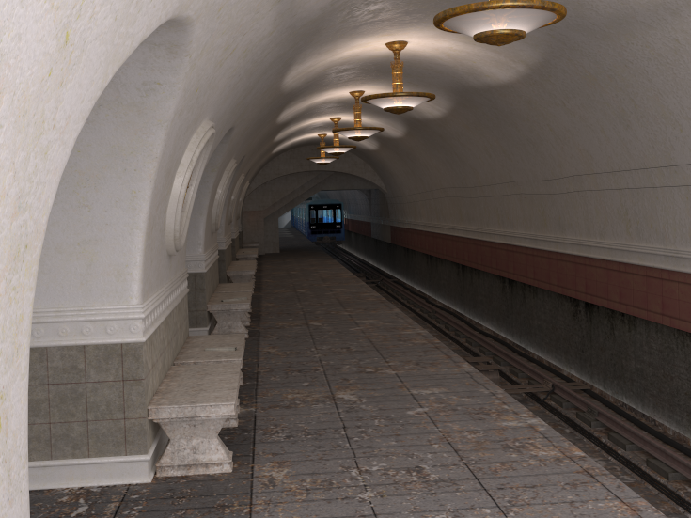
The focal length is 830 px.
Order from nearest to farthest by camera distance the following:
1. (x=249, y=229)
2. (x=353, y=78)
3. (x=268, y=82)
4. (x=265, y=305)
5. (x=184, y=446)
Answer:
(x=184, y=446)
(x=268, y=82)
(x=353, y=78)
(x=265, y=305)
(x=249, y=229)

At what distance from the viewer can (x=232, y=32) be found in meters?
5.59

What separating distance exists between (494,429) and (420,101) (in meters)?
5.42

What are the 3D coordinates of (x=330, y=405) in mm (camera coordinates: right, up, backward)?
(-140, -1363, -7819)

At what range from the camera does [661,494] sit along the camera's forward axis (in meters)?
8.42

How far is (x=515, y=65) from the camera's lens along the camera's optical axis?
10.9m

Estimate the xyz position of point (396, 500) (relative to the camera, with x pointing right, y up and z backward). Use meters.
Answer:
(0.32, -1.52, -5.31)

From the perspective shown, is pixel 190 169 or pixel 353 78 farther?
pixel 353 78

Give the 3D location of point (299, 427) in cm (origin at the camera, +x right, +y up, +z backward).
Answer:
(-39, -142, -710)

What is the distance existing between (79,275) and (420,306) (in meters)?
17.2

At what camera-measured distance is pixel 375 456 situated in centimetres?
623

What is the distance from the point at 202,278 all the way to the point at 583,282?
5634 mm

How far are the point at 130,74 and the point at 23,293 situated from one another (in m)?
2.42

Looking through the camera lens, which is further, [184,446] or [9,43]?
[184,446]

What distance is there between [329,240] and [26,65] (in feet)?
149

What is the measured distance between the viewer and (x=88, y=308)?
569cm

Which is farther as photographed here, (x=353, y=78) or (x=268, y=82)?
(x=353, y=78)

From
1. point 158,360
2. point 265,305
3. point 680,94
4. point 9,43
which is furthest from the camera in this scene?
point 265,305

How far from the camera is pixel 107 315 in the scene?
5.71 meters

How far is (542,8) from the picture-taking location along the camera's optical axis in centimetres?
595

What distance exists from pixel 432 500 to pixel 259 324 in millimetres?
8161

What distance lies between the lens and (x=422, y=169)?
2243 cm

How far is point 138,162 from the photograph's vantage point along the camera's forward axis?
5487 mm
